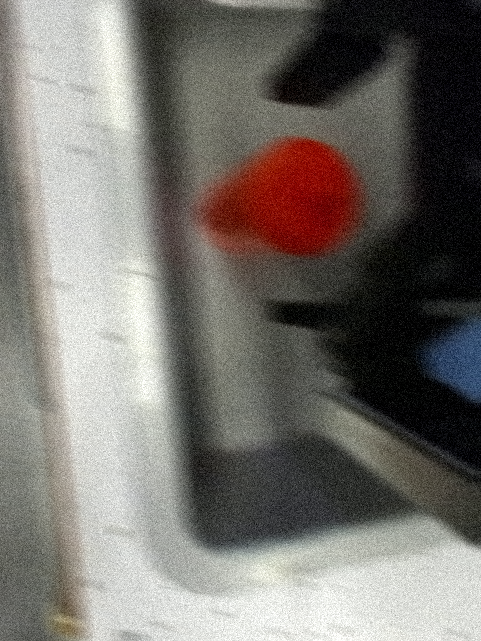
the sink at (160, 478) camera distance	16.2 cm
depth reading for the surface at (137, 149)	14.7 cm
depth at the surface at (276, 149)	13.1 cm
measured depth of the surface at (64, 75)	14.1 cm
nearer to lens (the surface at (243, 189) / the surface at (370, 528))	The surface at (243, 189)
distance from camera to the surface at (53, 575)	73.9 cm
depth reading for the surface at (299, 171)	13.0 cm
